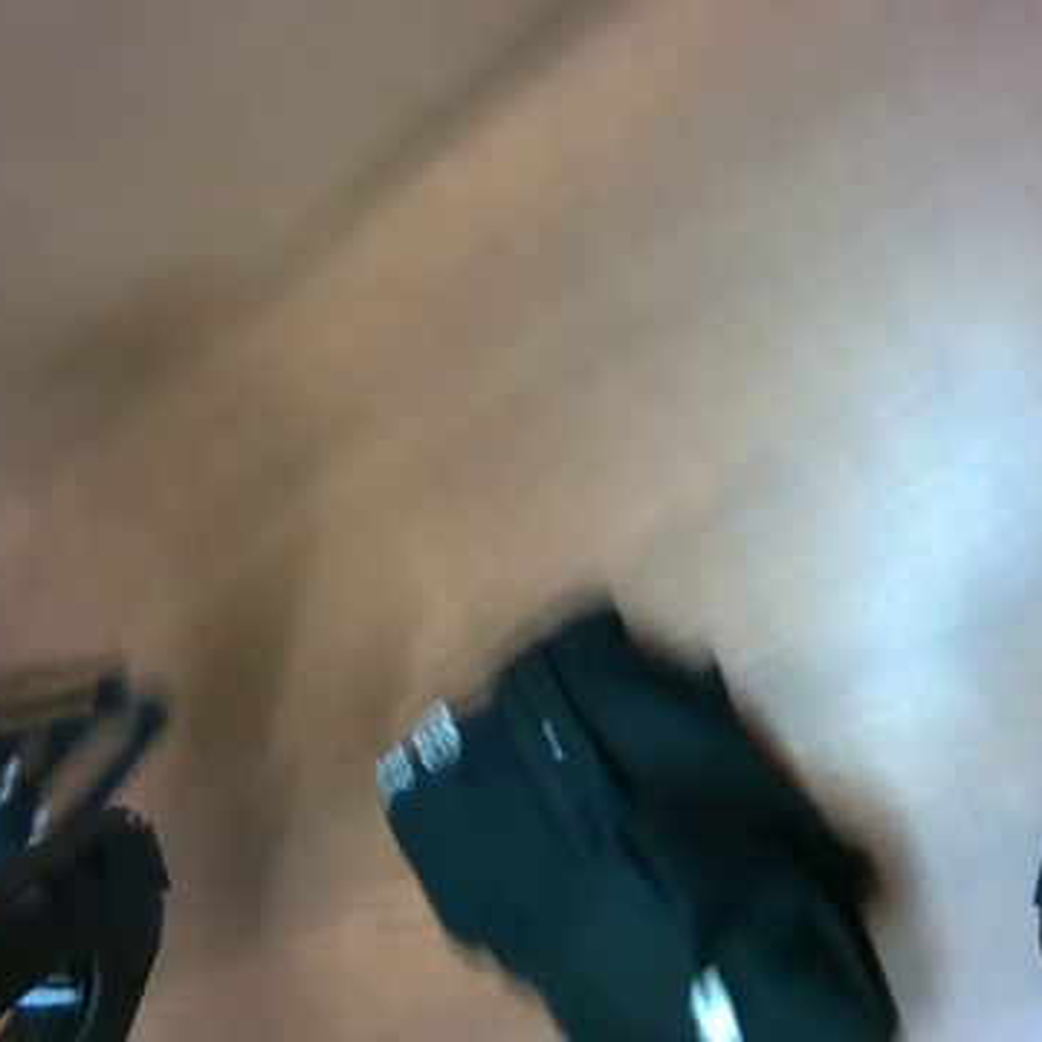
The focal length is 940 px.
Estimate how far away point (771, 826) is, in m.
0.403
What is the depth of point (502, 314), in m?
0.517
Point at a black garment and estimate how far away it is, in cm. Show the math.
Position in the image: (629, 858)
Endpoints: (529, 981), (786, 778)
Size in pixels = sqrt((786 - 529)**2 + (981 - 778)**2) = 328 px
Actual size ~ 14.6 cm
Distance = focal length * actual size / size in pixels = 940 * 14.6 / 328 = 41.8 cm
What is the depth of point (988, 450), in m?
0.403
